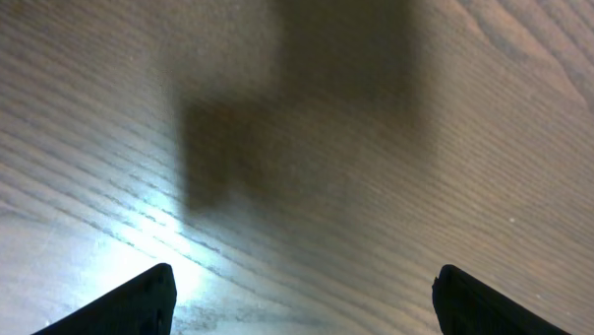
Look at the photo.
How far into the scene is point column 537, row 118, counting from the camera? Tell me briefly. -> The distance from the camera to point column 537, row 118 is 19.0 centimetres.
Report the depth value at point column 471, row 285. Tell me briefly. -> Point column 471, row 285 has a depth from the camera of 7.7 centimetres.
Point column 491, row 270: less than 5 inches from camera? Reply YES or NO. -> NO
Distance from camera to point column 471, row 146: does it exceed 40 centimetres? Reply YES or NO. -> NO
